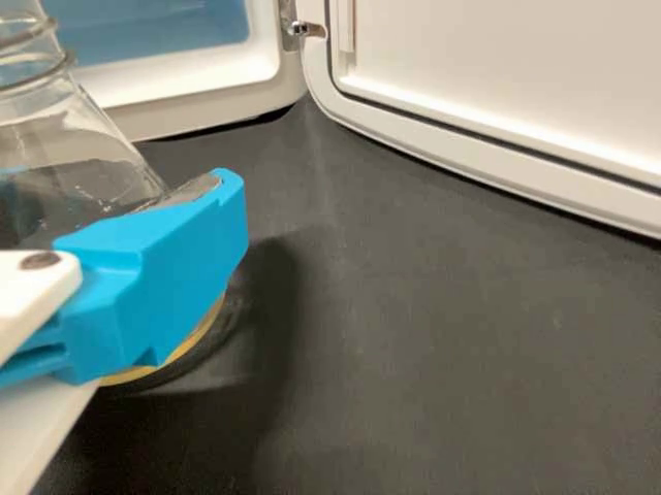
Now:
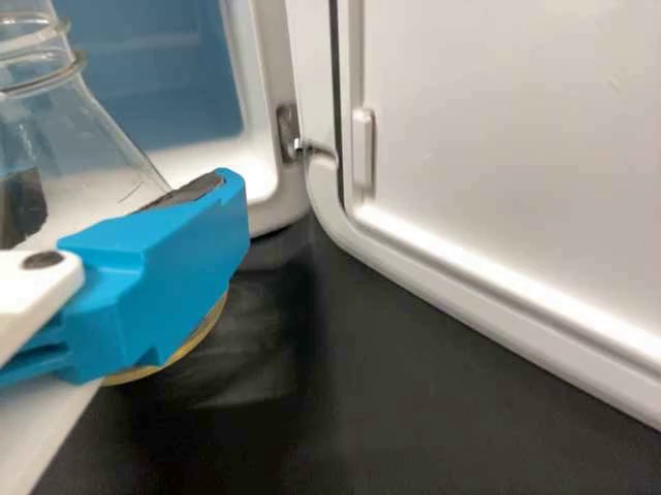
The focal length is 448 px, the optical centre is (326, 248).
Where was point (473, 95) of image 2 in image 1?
out of view
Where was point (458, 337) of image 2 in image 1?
[420, 167]
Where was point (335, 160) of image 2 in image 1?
[324, 33]
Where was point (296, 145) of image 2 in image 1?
[294, 26]
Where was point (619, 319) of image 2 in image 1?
[528, 119]
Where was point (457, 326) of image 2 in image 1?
[420, 162]
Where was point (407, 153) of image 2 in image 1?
[379, 14]
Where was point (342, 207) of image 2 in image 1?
[331, 78]
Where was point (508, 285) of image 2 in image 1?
[454, 111]
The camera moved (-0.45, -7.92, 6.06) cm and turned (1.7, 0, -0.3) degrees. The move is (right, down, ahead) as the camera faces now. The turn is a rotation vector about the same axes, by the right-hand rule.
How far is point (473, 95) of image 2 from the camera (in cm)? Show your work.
Match in image 1: out of view, so can't triangulate
Depth by eye ≈ 15.6 cm
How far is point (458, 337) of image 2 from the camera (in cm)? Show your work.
Match in image 1: (420, 167)
Lens distortion: small
Corrected for the turn = (420, 167) rotated by (-1.7, 0, 0.3) degrees = (420, 181)
Shift in y = 181 - 337 = -156 px
Pixels from centre = 181 - 248 = -67 px
Depth = (focal length · move down - pixels from centre · move ahead) / shift = (448 · (-7.92) - (-67) · 6.06) / (-156) = (-3548.16 - (-406.02)) / (-156) = -3142.14 / (-156) = 20.1 cm
